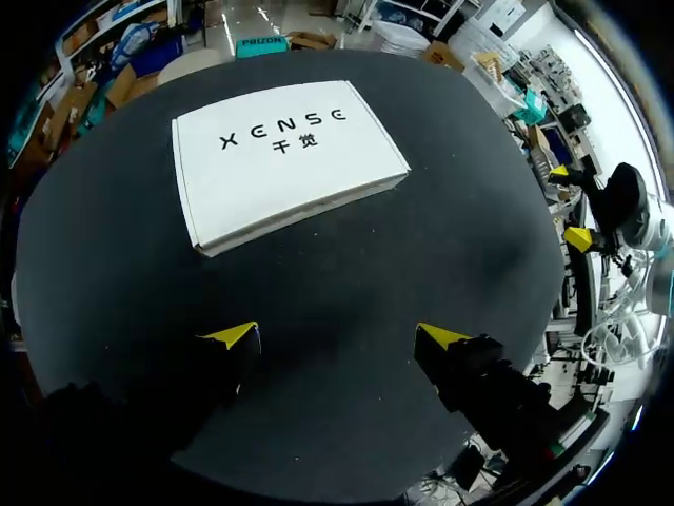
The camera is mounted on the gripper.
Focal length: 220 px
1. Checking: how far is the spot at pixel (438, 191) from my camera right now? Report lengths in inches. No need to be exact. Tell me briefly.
The depth is 10 in.
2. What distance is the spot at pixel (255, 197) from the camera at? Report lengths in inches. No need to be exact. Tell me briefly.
I'd say 6 in.
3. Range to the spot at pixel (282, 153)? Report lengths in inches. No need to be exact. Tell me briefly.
The spot at pixel (282, 153) sits about 6 in away.
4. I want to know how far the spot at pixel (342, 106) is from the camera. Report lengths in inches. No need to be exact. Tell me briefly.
Its depth is about 7 in.
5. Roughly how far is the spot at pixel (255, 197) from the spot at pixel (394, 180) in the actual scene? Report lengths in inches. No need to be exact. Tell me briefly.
Approximately 5 in.
